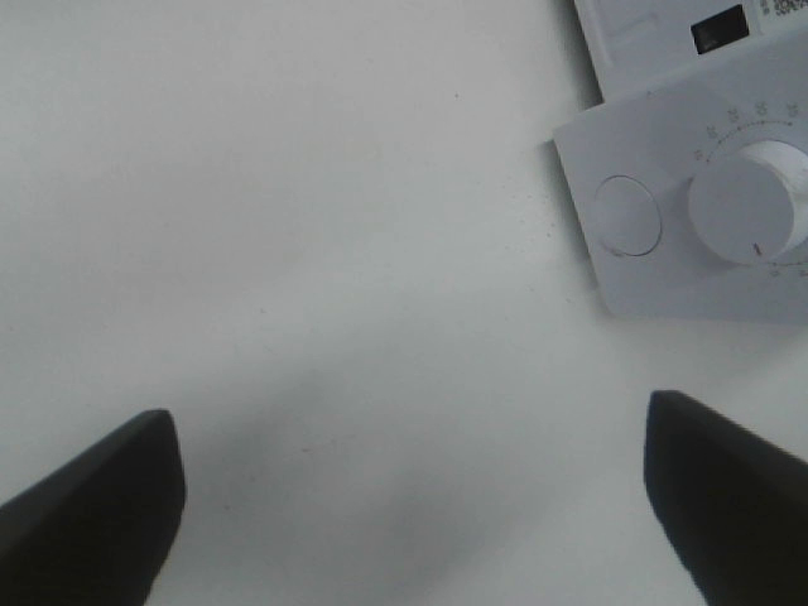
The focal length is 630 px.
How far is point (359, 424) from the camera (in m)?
0.25
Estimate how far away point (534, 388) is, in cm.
29.3
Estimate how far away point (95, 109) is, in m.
0.21
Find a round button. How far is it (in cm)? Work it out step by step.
Location: (628, 215)
Opposite edges: (626, 177), (626, 255)
Size in pixels = 255 - 177 = 78 px
Real size ~ 3.3 cm
Depth = focal length * real size / size in pixels = 630 * 3.3 / 78 = 26.7 cm
